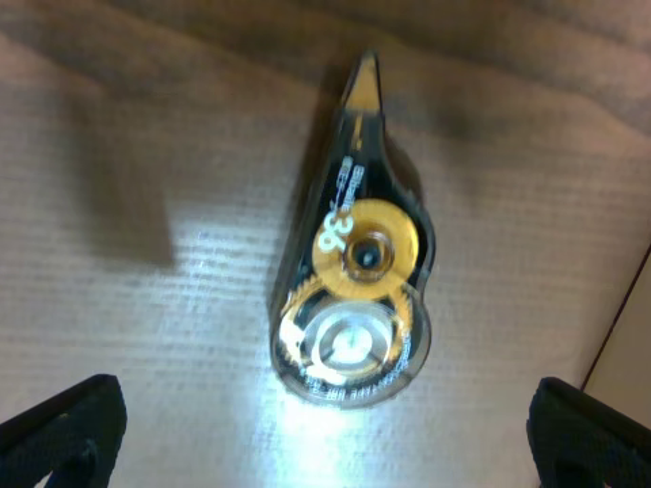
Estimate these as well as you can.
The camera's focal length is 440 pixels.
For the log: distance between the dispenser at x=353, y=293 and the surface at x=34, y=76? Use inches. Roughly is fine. approx 4 inches
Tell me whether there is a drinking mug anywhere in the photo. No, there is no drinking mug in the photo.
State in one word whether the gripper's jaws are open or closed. Open
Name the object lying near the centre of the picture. A correction tape dispenser
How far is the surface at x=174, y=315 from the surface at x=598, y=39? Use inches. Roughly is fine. I'd say 6 inches.
